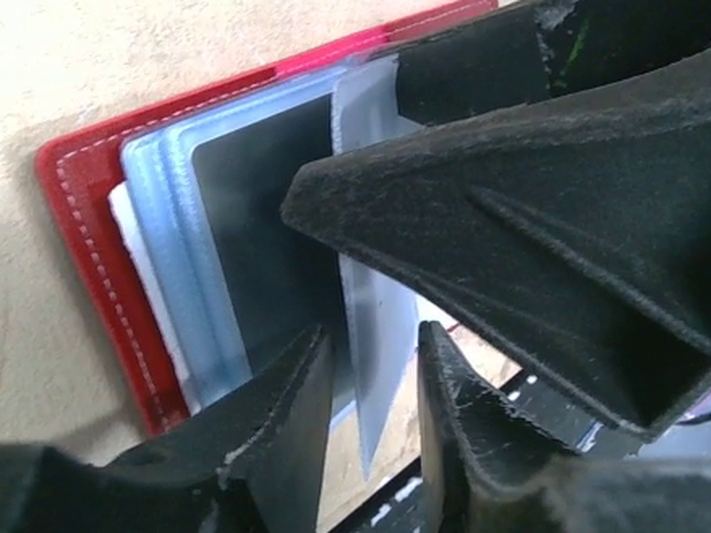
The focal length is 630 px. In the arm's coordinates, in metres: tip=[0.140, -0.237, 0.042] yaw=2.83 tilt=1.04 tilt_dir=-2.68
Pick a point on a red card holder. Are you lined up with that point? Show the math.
Red card holder: at (80, 170)
Going straight down, the gripper lands at: (374, 335)
Error right in the image ≈ -0.053 m
Error up in the image ≈ 0.040 m
Image right, in the arm's axes = (cos(yaw), sin(yaw)) = (cos(2.83), sin(2.83)) = (-0.952, 0.307)
Image up, in the arm's axes = (-sin(yaw), cos(yaw)) = (-0.307, -0.952)
Move = error right · image right + error up · image up = -0.053 · (-0.952, 0.307) + 0.040 · (-0.307, -0.952) = (0.038, -0.054) m
Target = tip + move = (0.140, -0.237) + (0.038, -0.054) = (0.178, -0.291) m
Length of the move = √(0.038² + (-0.054)²) = 0.066 m
Lined up (within 0.02 m)? 0.066 ≥ 0.02, so no
